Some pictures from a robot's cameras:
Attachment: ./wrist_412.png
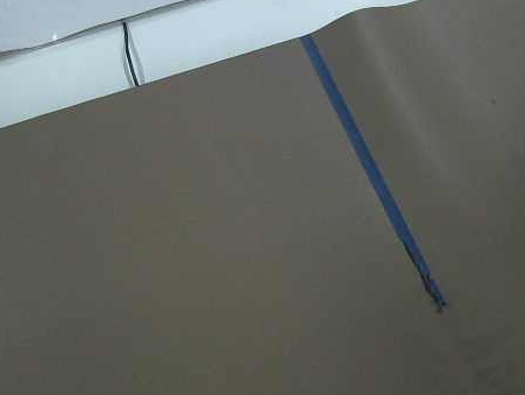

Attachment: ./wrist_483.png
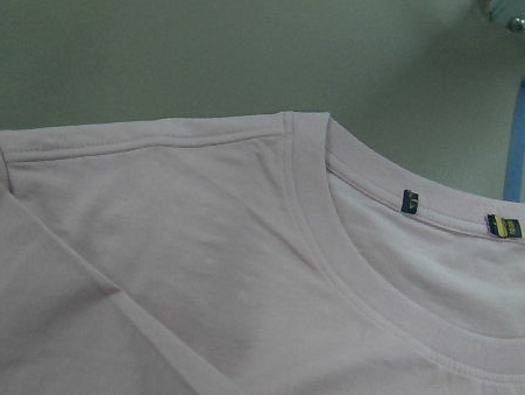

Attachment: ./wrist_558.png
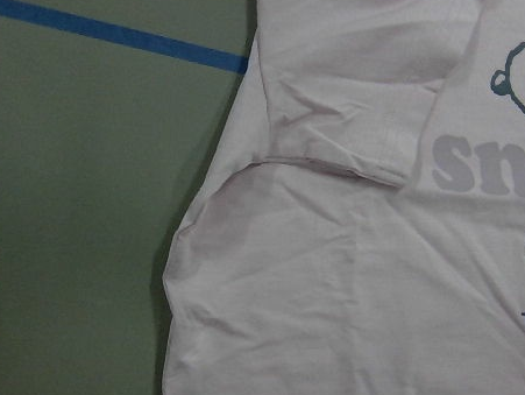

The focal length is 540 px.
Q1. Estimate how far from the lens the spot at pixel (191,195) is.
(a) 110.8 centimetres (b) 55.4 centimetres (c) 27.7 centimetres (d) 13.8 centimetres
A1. (c) 27.7 centimetres

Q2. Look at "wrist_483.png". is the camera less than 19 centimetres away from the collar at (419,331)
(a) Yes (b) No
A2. (b) No

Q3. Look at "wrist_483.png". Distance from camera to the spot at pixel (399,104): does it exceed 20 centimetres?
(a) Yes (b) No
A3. (a) Yes

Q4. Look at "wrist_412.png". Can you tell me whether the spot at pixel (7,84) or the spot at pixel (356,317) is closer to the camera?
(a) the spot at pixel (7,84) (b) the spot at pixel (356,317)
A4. (b) the spot at pixel (356,317)

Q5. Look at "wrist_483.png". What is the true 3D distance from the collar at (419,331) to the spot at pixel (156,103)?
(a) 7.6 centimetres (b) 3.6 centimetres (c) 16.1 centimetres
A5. (c) 16.1 centimetres

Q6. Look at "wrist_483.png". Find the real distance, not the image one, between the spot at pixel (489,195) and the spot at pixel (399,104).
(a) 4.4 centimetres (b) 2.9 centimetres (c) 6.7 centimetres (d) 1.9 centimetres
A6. (c) 6.7 centimetres

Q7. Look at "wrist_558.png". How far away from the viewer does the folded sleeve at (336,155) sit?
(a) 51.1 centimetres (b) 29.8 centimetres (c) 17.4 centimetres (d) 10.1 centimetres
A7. (b) 29.8 centimetres

